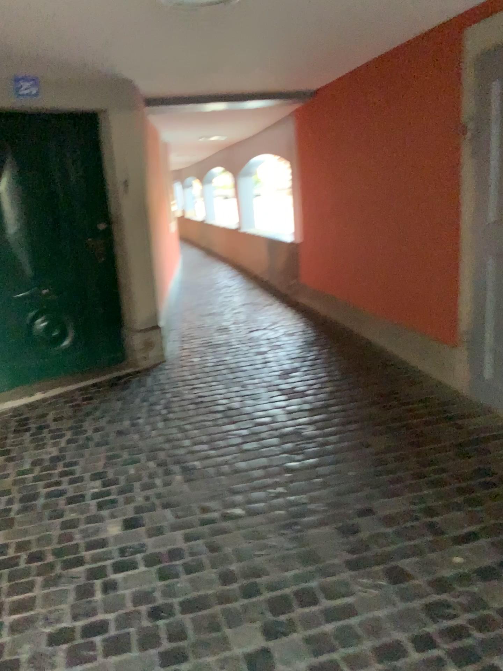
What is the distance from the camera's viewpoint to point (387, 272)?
163 inches

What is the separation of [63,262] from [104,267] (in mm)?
322

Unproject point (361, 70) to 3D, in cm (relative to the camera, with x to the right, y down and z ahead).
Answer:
(83, -192, 412)

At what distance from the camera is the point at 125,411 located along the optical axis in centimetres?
347

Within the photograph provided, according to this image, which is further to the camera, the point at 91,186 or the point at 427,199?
the point at 91,186

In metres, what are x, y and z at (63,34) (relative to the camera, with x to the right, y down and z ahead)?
(-0.89, -1.40, 2.62)

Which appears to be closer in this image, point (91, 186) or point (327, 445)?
point (327, 445)

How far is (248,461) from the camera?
2.73m

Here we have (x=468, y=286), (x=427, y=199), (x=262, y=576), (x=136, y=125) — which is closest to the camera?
(x=262, y=576)

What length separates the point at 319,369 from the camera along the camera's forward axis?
3916 millimetres

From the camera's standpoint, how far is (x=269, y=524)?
222 cm

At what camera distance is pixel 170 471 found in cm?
269

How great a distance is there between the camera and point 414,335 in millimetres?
3867

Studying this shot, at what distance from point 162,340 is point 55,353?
1009 mm

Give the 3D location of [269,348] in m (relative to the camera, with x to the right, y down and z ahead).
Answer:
(0.16, 0.17, 4.45)

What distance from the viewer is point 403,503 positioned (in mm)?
2293

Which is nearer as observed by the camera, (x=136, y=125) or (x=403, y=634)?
(x=403, y=634)

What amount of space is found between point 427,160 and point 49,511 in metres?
2.89

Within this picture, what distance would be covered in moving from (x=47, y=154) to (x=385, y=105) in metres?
2.38

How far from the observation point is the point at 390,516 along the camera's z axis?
221 cm

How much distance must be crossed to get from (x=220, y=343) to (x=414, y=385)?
5.79 feet

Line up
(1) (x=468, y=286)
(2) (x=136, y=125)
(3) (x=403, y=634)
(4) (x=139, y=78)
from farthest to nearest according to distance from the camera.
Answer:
(2) (x=136, y=125)
(4) (x=139, y=78)
(1) (x=468, y=286)
(3) (x=403, y=634)

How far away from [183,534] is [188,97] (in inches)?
146
